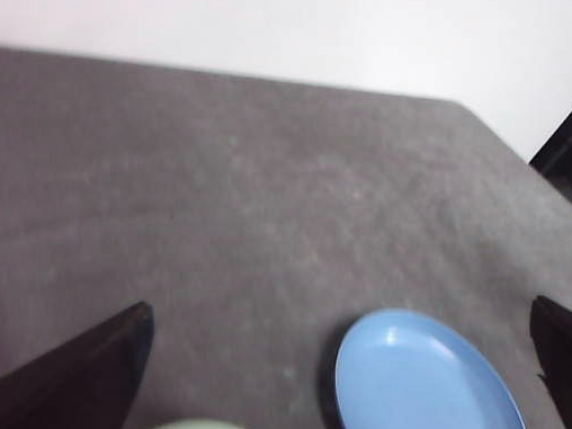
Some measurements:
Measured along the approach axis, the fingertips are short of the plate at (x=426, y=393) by 0.285 metres.
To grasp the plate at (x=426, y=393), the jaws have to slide right.
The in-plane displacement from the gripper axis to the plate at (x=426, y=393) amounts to 0.077 metres right and 0.280 metres down.
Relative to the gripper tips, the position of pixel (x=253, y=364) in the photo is lower.
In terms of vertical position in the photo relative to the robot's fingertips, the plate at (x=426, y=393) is further down.
